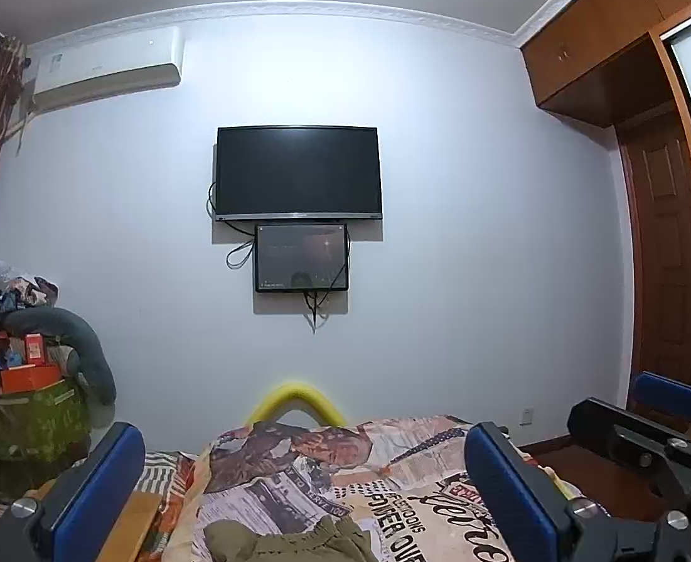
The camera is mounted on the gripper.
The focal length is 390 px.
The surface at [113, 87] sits 155 centimeters from the camera.
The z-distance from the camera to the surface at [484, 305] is 186 centimeters.
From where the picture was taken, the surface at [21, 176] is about 146 centimeters away.
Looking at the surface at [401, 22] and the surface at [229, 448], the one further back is the surface at [401, 22].
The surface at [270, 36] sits 172 centimeters from the camera.
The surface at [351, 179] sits 170 centimeters from the camera.
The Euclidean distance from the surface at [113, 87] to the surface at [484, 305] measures 220 centimeters.
